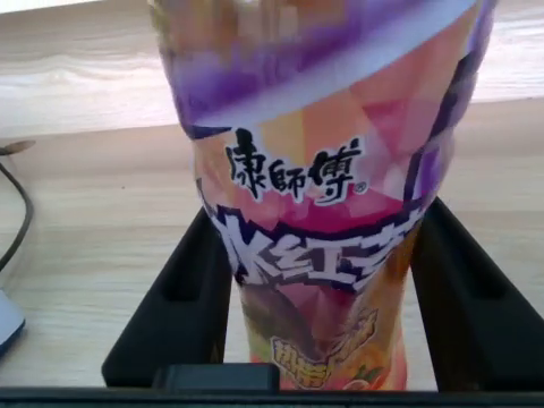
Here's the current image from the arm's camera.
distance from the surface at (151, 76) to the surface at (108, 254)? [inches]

11.0 inches

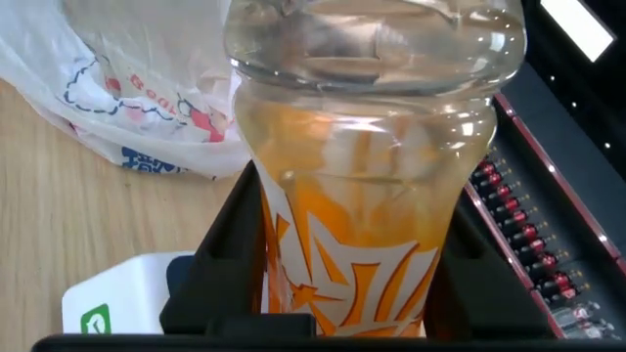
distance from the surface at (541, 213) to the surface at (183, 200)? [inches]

82.5 inches

